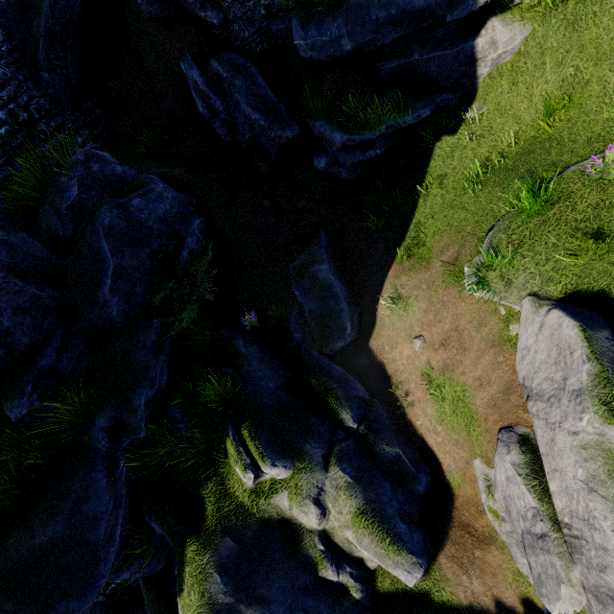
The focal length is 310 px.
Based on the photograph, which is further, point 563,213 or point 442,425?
point 442,425

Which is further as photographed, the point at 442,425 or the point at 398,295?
the point at 398,295

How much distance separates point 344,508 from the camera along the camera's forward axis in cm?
563

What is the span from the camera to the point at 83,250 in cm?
677

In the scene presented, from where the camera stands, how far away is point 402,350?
732 cm

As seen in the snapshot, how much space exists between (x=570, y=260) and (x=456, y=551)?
5375mm

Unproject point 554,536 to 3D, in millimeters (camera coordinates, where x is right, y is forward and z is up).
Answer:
(2826, 3498, -2618)

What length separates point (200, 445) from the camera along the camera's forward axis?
5859mm

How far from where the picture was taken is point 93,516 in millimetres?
5332

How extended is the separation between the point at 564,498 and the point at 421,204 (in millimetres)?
6329

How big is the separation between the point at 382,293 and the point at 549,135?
4407 millimetres

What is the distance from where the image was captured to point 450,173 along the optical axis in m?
7.16

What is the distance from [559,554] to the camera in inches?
135

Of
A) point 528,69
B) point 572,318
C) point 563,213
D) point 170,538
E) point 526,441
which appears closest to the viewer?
point 572,318

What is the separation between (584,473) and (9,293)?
930cm

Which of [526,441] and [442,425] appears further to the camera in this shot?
[442,425]

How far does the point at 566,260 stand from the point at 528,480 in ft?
9.93

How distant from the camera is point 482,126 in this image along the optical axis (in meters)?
6.80

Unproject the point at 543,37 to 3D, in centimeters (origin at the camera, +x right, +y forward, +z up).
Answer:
(430, 559, 490)

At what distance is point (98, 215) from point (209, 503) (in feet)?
21.2

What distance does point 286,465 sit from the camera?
18.7 feet

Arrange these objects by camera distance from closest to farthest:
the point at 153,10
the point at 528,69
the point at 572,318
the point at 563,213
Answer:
the point at 572,318
the point at 563,213
the point at 528,69
the point at 153,10

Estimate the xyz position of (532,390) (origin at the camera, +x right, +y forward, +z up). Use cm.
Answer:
(315, 428, -117)
